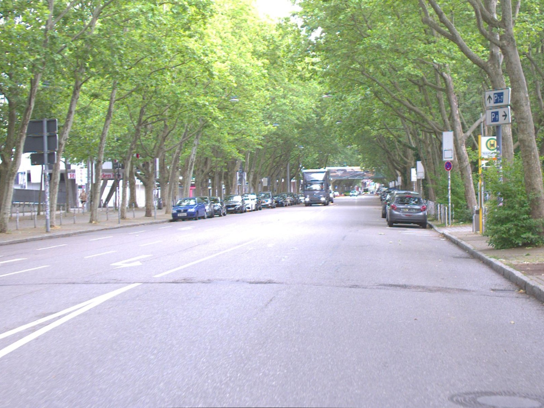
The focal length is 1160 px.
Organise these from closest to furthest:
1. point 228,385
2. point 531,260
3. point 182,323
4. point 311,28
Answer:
point 228,385 < point 182,323 < point 531,260 < point 311,28

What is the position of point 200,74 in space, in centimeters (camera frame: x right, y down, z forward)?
(-424, -756, 6869)

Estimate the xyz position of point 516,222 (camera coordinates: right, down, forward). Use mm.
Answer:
(6074, 451, 29045)

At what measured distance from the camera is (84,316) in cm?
1346

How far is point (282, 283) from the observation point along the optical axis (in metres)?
18.4

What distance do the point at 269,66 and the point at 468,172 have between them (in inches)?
933

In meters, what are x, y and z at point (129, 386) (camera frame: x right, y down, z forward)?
(-1.07, 1.36, 8.73)

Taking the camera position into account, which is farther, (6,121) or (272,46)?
(272,46)

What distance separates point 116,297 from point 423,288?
5.12 meters

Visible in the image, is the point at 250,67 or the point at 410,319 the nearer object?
the point at 410,319

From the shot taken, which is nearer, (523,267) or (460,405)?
(460,405)

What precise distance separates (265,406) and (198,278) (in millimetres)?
11186

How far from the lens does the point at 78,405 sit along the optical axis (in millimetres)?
7994

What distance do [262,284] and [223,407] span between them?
10.00 m

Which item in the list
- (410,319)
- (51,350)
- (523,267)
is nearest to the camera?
(51,350)

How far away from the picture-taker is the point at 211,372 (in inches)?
373

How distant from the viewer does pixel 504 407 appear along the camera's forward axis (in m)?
8.50

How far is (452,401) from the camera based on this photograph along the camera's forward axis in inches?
343

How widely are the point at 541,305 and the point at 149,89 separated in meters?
50.5

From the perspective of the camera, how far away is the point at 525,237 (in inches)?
1112

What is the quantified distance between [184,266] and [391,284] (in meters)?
5.21

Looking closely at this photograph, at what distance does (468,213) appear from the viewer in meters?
50.5

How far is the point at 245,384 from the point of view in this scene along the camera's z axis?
906 centimetres
